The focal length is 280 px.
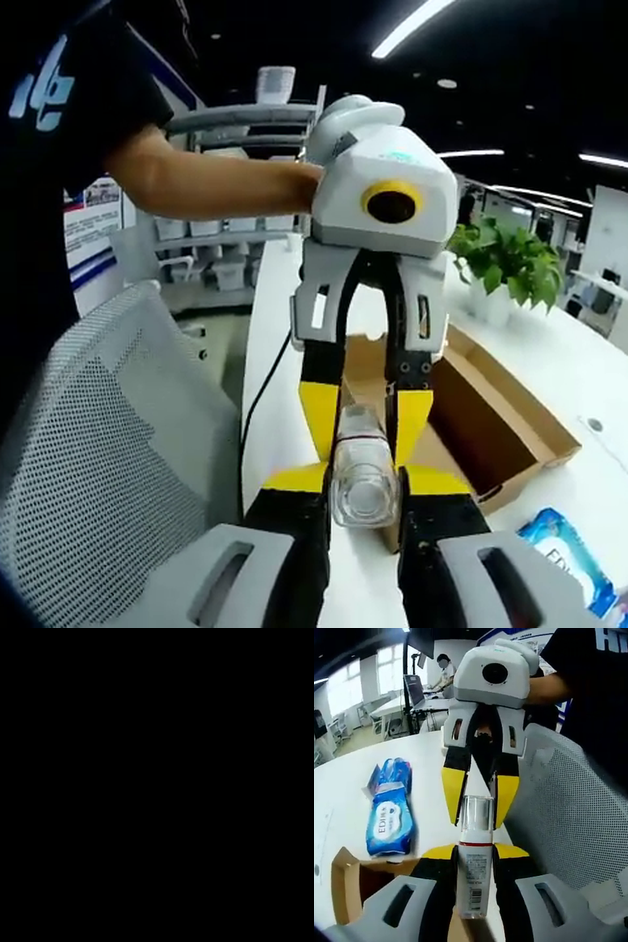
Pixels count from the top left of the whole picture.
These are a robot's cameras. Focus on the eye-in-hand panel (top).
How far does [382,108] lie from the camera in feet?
0.384

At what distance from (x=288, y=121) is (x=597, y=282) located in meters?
3.907

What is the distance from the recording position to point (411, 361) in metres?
0.141

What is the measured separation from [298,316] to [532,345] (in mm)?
697

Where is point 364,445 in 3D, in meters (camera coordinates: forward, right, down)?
(0.118, 0.022, 0.062)

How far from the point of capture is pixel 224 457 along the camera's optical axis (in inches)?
12.00

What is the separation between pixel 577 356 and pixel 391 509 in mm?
804

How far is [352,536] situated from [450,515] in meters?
0.225

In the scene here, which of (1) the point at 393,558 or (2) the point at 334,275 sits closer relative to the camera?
(2) the point at 334,275

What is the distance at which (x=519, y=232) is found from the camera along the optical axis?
21.00 inches

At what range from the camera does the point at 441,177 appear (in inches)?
3.99

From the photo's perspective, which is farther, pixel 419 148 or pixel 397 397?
pixel 397 397

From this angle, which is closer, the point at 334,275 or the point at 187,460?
the point at 334,275

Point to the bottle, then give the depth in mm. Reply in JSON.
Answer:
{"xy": [362, 482], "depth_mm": 90}

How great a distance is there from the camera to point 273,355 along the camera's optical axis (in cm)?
52.0

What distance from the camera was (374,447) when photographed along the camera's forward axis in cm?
11.5

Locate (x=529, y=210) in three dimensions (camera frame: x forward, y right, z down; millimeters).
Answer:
(4298, 4421, -2391)

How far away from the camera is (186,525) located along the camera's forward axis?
0.610 ft
